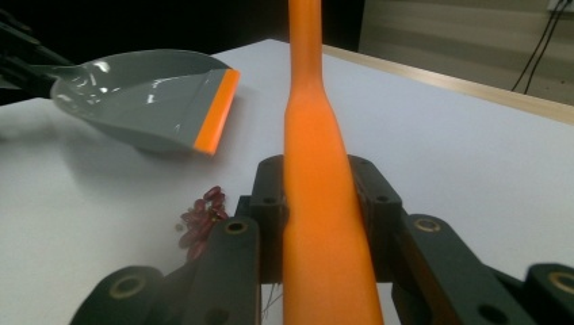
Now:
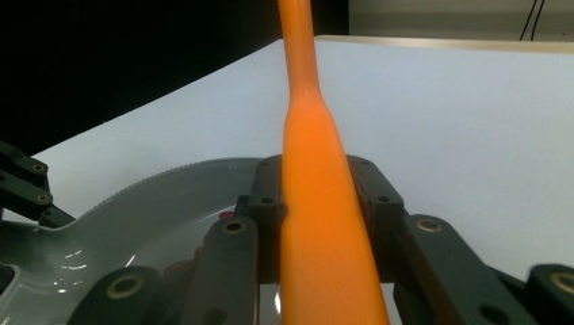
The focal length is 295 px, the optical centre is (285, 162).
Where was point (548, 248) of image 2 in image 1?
hidden
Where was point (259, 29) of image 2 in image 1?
[268, 24]
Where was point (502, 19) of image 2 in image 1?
[507, 57]
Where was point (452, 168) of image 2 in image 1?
hidden
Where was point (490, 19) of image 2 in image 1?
[496, 55]
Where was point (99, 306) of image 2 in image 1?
on the gripper
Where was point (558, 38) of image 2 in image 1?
[555, 85]
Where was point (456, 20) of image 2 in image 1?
[465, 50]
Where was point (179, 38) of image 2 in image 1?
[189, 20]
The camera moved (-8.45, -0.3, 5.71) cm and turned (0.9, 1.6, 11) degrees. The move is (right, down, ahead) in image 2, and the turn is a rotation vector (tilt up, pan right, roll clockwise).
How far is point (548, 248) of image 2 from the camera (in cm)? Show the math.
Same point in image 1: hidden, so can't triangulate
Estimated depth: about 13.7 cm
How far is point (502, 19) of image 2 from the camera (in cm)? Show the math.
Same point in image 1: (507, 57)
Lens distortion: small
With the camera's turn undone = (507, 57) rotated by (-0.9, -1.6, -11) degrees = (470, 26)
Disparity in x = 470 - 502 = -32 px
Pixels from centre = 470 - 285 = 185 px
Depth = (focal length * move right - pixels from centre * move ahead) / disparity = (295 * (-8.45) - 185 * 5.71) / (-32) = (-2492.75 - 1056.35) / (-32) = -3549.1 / (-32) = 110.9 cm
